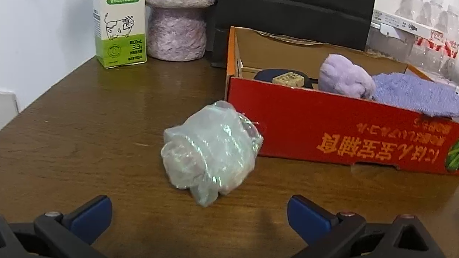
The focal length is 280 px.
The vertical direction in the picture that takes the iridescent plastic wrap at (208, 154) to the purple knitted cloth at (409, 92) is up.
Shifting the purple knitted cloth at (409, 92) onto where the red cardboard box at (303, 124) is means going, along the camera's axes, 6.1 in left, 1.5 in down and 1.2 in back.
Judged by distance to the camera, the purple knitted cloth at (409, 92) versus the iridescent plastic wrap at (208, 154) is farther.
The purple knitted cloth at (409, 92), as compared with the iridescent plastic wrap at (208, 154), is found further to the right in the image.
